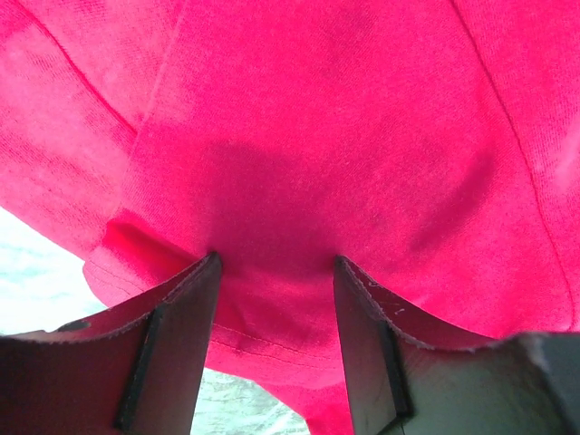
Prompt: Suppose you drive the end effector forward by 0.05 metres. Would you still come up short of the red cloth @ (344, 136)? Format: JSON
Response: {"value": false}

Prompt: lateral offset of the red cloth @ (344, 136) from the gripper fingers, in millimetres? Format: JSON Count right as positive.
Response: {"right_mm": 25}

